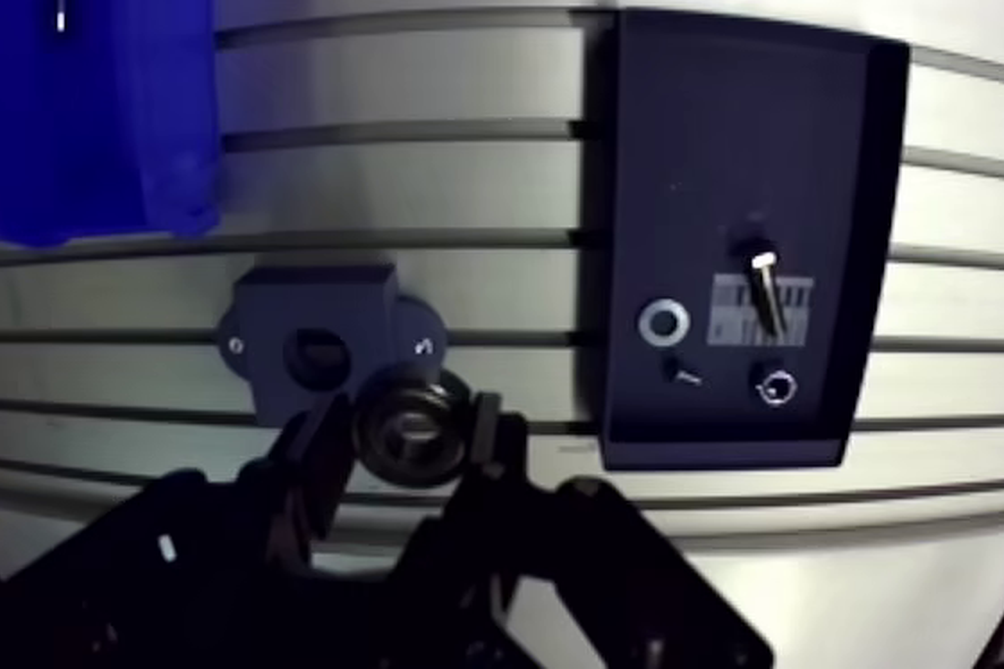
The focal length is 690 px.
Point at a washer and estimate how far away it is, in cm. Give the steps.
Location: (663, 304)
Endpoints: (638, 323), (689, 323)
Apparent span = 689 - 638 = 51 px
Actual span ≈ 2.4 cm
Distance from the camera = focal length * actual span / apparent span = 690 * 2.4 / 51 = 32.5 cm
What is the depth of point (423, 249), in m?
0.312
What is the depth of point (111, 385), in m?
0.346
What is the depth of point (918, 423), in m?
0.353
